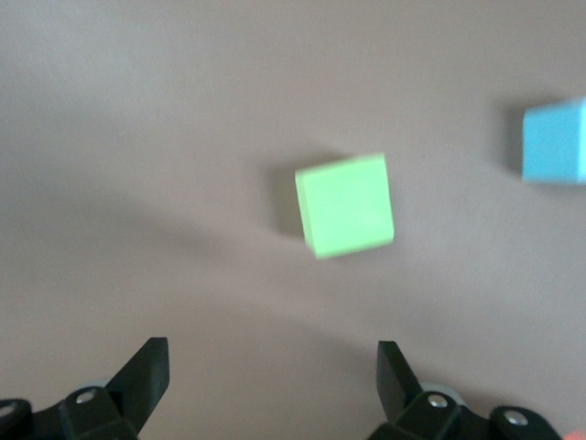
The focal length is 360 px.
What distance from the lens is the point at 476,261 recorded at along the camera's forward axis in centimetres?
33.3

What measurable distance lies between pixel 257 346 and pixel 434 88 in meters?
0.275

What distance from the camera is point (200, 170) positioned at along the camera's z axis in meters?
0.292

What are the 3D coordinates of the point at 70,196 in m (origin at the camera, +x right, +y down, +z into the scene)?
(-0.181, -0.022, 0.284)

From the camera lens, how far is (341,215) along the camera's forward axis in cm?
24.8

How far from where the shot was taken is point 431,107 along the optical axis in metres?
0.306

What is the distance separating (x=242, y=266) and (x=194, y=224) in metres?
0.054

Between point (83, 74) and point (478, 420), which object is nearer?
point (478, 420)

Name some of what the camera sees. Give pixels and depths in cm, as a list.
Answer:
- green block (345, 204): 24.7 cm
- sky-blue cube (554, 139): 28.4 cm

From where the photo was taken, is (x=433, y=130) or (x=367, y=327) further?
(x=367, y=327)

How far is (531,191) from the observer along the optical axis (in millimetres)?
328

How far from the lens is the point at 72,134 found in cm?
27.7

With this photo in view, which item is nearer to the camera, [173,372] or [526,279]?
[173,372]

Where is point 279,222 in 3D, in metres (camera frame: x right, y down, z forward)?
(-0.014, -0.001, 0.306)

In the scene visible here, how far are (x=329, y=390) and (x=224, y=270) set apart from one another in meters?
0.153

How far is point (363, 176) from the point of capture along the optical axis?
24.6 centimetres

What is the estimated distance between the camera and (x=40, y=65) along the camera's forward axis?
10.53 inches

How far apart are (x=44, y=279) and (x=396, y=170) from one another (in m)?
0.312
